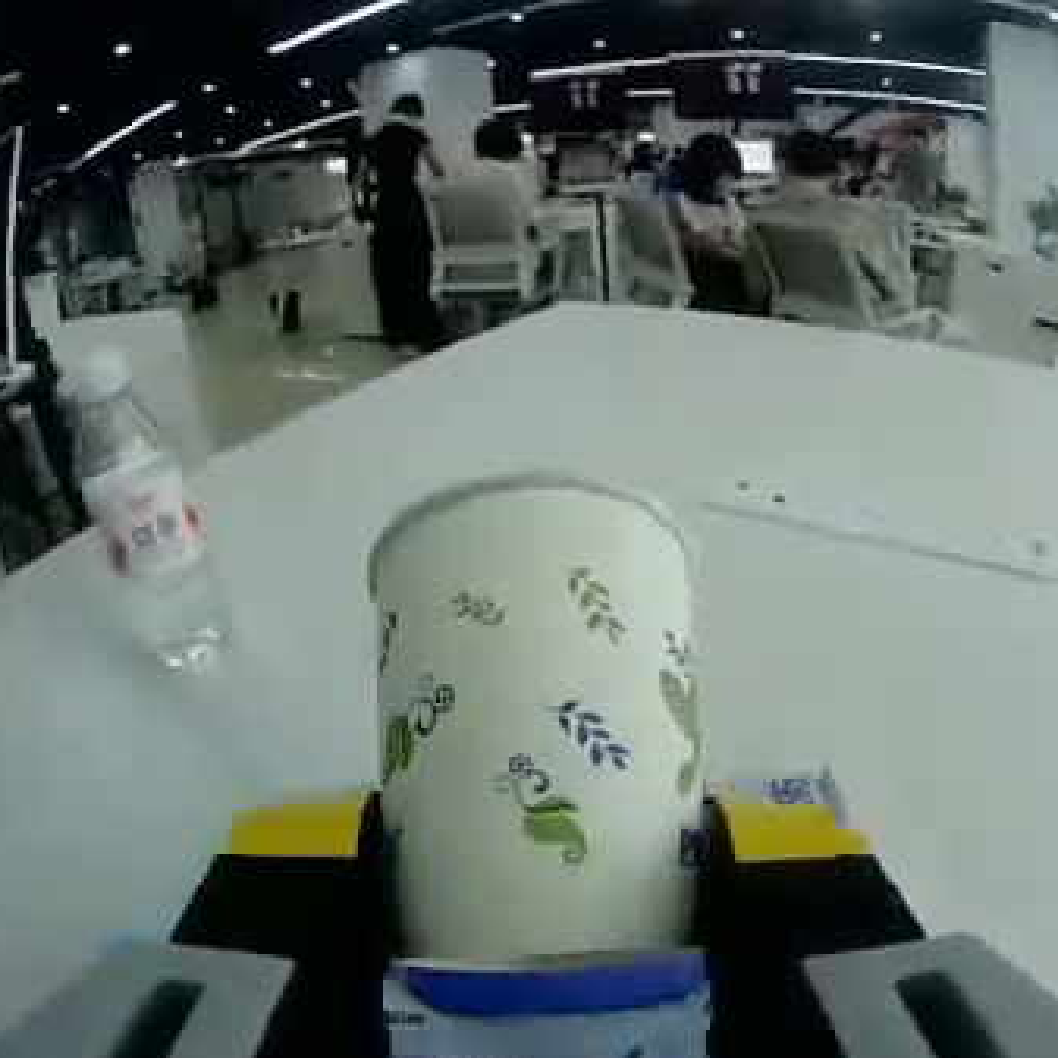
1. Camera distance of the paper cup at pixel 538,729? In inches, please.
3.8 in
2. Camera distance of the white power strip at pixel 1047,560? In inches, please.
14.1 in
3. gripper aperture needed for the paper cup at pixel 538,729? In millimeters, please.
55 mm
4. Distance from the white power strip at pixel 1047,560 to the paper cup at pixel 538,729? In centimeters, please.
43.2 cm
